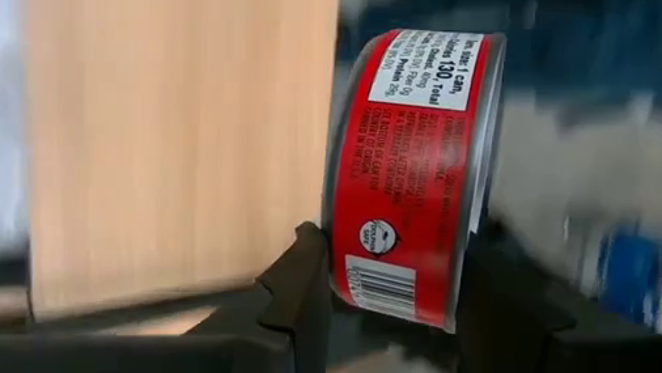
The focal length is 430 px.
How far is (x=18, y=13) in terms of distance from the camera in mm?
213

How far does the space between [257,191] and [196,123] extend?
0.066m

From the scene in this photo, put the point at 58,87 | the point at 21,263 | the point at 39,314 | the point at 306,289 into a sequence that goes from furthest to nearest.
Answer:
the point at 21,263, the point at 39,314, the point at 58,87, the point at 306,289

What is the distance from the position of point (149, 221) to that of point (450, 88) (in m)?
0.237

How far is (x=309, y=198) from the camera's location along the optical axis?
34.0 centimetres

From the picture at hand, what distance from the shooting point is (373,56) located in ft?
0.325

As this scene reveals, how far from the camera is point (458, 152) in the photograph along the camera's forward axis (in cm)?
8.4

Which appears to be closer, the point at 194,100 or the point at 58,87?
the point at 58,87

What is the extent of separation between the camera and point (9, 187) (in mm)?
354

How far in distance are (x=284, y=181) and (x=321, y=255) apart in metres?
0.239

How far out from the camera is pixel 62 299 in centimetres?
25.6

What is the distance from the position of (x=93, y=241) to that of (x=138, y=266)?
3.2 centimetres

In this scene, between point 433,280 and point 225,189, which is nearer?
point 433,280

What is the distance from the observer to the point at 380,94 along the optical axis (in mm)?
92

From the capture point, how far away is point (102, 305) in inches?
10.66

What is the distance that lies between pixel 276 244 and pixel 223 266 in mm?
44

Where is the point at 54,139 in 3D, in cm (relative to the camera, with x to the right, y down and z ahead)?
(-15.0, -2.6, 23.4)

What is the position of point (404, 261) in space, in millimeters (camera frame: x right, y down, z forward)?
(16, 16, 92)

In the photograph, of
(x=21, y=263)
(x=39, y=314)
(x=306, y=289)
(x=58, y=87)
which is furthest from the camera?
(x=21, y=263)

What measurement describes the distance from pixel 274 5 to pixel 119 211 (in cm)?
16.5

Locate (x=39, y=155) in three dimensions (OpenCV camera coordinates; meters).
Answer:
(-0.156, -0.017, 0.232)

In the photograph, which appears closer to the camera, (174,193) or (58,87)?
(58,87)

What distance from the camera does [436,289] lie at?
92mm
